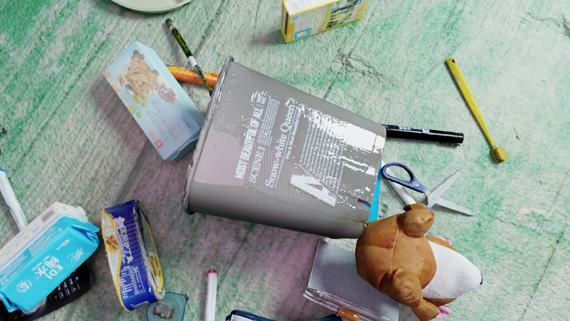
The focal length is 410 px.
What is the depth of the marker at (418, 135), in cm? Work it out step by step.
Opposite edges: (386, 130), (463, 140)
True size parallel to the image plane ≈ 12.4 cm
Apparent size = √((463 - 386)² + (140 - 130)²) = 78 px
Distance = focal length · true size / apparent size = 410 · 12.4 / 78 = 65.2 cm
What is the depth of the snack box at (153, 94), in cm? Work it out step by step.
Opposite edges: (122, 52), (191, 150)
True size parallel to the image plane ≈ 18.1 cm
Apparent size = √((191 - 122)² + (150 - 52)²) = 120 px
Distance = focal length · true size / apparent size = 410 · 18.1 / 120 = 61.8 cm
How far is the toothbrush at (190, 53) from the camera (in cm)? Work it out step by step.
Opposite edges: (167, 18), (212, 92)
True size parallel to the image plane ≈ 13.5 cm
Apparent size = √((212 - 167)² + (92 - 18)²) = 87 px
Distance = focal length · true size / apparent size = 410 · 13.5 / 87 = 63.6 cm
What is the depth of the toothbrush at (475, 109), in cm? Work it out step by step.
Opposite edges: (450, 57), (503, 161)
True size parallel to the image plane ≈ 18.9 cm
Apparent size = √((503 - 450)² + (161 - 57)²) = 117 px
Distance = focal length · true size / apparent size = 410 · 18.9 / 117 = 66.2 cm
